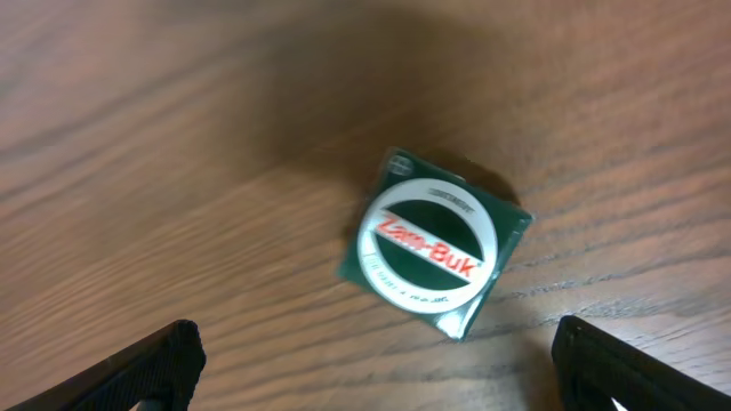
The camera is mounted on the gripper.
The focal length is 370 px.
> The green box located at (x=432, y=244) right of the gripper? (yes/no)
yes
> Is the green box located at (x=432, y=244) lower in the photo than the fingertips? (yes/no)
no
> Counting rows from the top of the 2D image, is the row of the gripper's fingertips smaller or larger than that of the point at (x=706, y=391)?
smaller
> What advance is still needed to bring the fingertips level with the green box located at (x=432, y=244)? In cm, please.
roughly 5.6 centimeters
